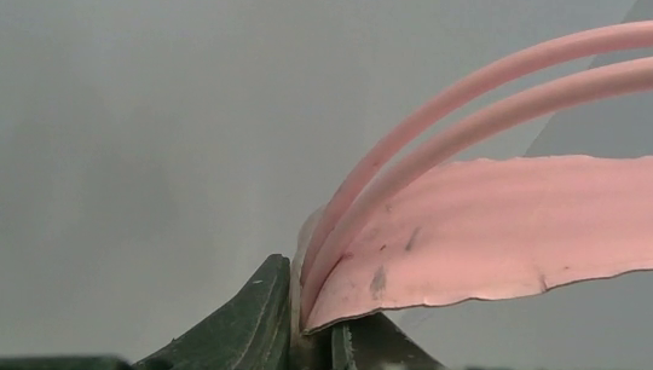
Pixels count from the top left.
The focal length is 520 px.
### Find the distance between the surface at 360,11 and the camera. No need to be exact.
~38 centimetres

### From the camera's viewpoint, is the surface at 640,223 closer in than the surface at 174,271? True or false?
true

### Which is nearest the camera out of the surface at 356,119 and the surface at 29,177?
the surface at 29,177

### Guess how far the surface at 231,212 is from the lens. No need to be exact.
~43 centimetres

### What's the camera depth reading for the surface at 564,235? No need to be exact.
~9 centimetres

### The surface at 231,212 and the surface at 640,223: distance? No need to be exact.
~36 centimetres

